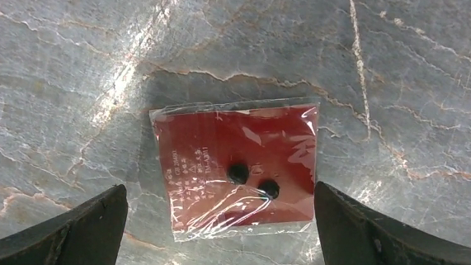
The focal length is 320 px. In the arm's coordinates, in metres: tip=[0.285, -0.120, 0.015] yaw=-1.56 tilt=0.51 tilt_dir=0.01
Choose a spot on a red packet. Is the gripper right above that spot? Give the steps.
Red packet: pixel (237, 167)
Where the gripper would land: (218, 189)
Offset right in the picture ≈ 0.009 m
Offset up in the picture ≈ 0.012 m
Picture right, in the arm's axes = (cos(yaw), sin(yaw)) = (cos(-1.56), sin(-1.56)) = (0.011, -1.000)
Picture up, in the arm's axes = (-sin(yaw), cos(yaw)) = (1.000, 0.011)
Move = offset right × picture right + offset up × picture up = 0.009 × (0.011, -1.000) + 0.012 × (1.000, 0.011) = (0.012, -0.009) m
Goal = tip + move = (0.285, -0.120) + (0.012, -0.009) = (0.297, -0.129) m
Length of the move = √(0.012² + (-0.009)²) = 0.015 m
Lined up (within 0.02 m)? 0.015 < 0.02, so yes
